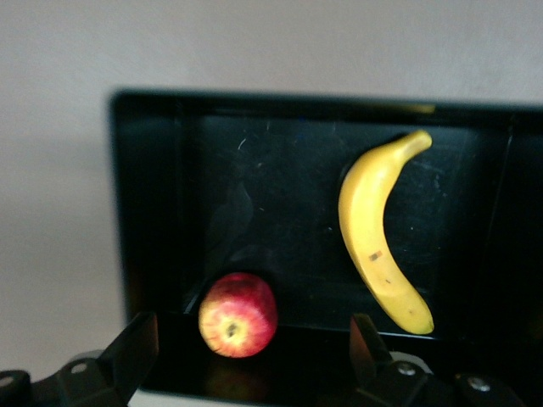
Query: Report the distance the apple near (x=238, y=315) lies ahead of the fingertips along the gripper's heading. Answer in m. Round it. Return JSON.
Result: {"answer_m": 0.11}
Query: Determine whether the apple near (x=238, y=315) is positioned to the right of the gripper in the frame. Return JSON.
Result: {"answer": false}
